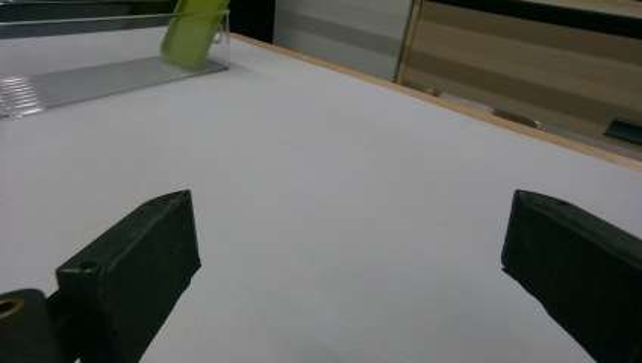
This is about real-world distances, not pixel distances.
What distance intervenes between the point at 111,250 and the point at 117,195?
0.185 meters

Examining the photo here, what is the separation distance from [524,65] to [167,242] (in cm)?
147.5

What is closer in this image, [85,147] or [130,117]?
[85,147]

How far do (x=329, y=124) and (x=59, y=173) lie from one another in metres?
0.229

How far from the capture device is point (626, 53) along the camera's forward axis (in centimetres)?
104.3

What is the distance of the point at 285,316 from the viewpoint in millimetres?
160

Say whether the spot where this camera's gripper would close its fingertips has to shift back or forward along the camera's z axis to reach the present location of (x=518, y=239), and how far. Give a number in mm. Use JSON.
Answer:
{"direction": "back", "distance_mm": 25}

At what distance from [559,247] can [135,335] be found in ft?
0.312

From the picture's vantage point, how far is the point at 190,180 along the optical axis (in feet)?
0.792

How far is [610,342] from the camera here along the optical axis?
0.067 m

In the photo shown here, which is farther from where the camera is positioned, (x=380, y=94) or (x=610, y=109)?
(x=610, y=109)

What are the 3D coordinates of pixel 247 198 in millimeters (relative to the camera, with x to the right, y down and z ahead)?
(-51, 12, 231)

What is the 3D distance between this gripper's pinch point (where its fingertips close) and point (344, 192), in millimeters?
135

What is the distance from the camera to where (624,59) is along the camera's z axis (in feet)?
3.449

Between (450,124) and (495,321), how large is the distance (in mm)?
251

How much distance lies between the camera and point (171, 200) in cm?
8.3

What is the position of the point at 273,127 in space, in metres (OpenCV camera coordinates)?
(-0.046, -0.052, 0.323)

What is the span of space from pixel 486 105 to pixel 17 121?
1482 millimetres

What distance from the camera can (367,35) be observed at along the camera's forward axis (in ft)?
4.958

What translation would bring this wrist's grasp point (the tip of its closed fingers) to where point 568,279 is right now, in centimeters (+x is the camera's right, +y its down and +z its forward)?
(4.8, 1.6, -3.8)

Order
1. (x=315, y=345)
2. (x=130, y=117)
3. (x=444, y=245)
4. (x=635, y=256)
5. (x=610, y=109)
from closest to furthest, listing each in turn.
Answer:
(x=635, y=256)
(x=315, y=345)
(x=444, y=245)
(x=130, y=117)
(x=610, y=109)

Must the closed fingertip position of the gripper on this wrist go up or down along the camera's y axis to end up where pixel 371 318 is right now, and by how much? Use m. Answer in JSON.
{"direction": "down", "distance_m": 0.062}

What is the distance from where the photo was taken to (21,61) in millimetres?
285

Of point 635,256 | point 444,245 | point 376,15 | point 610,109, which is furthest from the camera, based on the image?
point 376,15

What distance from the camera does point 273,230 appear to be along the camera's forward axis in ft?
0.683

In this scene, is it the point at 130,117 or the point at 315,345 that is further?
the point at 130,117

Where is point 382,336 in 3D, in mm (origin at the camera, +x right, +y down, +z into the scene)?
(30, 74, 156)
